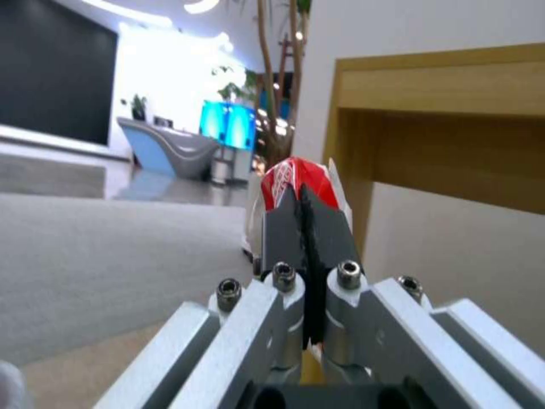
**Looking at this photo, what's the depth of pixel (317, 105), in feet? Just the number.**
5.1

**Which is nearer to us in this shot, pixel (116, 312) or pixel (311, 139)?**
pixel (116, 312)

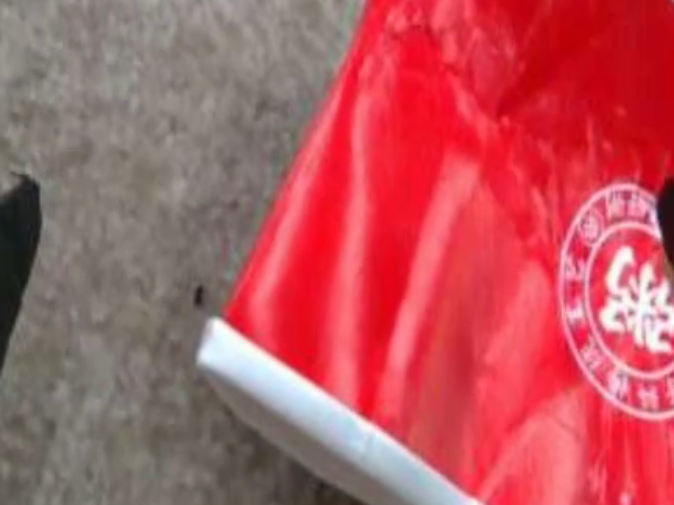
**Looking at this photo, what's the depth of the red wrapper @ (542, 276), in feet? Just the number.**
0.5

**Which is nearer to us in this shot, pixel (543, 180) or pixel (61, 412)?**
pixel (61, 412)

